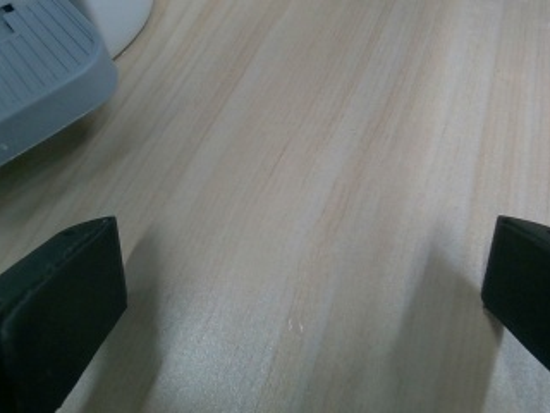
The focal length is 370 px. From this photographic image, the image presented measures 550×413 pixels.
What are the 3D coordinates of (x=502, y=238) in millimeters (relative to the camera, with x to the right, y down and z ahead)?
(47, 7, 78)

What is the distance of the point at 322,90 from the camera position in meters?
0.131

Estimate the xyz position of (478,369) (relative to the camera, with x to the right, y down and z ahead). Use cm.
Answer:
(4.9, 3.9, 9.1)

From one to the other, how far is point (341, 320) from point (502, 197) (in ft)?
0.209

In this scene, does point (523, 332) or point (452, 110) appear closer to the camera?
point (523, 332)

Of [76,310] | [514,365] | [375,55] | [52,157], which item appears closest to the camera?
[76,310]

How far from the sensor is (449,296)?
99 mm

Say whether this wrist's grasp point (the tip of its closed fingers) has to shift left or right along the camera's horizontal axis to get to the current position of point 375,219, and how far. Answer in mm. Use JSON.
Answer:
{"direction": "right", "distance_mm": 22}

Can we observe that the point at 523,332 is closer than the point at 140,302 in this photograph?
Yes

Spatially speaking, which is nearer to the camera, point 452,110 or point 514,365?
point 514,365

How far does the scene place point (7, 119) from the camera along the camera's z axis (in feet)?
0.266

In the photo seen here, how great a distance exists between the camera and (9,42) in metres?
0.091

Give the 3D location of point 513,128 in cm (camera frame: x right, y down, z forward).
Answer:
(8.0, -2.6, 12.6)

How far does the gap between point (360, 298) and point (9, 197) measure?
10.5cm

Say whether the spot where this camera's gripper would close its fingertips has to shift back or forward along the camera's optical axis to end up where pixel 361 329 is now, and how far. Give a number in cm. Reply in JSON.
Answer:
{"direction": "back", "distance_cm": 1.9}

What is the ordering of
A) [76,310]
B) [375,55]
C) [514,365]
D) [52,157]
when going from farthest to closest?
[375,55], [52,157], [514,365], [76,310]

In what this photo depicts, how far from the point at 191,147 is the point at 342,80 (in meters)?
0.059

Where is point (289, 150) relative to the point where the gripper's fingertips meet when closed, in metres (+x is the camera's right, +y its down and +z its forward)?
(-0.002, -0.025, 0.005)

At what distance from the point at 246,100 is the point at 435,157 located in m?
0.065

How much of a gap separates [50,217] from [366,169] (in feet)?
0.311

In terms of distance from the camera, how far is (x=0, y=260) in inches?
3.89

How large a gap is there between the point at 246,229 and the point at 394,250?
0.042m

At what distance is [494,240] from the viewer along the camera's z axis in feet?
0.263

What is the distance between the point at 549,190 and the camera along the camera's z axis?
0.378ft

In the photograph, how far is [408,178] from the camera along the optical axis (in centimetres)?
11.6

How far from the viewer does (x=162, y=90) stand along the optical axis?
0.423 feet

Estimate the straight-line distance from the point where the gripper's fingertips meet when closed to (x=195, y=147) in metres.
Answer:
0.042
